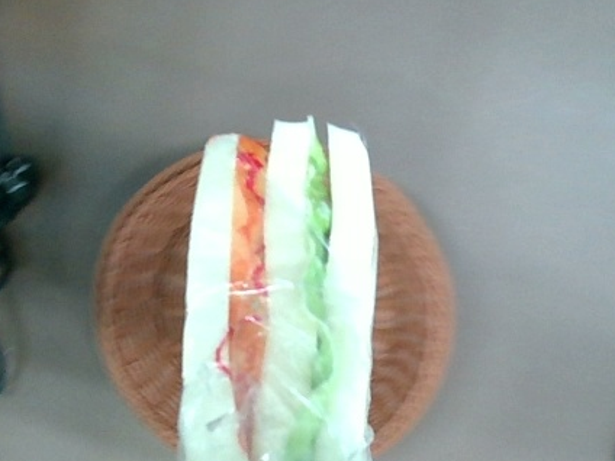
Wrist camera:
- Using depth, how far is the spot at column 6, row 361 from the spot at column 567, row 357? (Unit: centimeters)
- I'd say 53 cm.
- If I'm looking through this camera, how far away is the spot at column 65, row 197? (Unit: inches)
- Somewhere near 21 in.
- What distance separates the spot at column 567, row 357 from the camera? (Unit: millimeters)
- About 494 mm from the camera.
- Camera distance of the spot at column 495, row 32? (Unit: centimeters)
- 46 cm from the camera.
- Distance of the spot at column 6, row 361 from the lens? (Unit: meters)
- 0.56 m.
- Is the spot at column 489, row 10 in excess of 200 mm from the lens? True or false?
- true
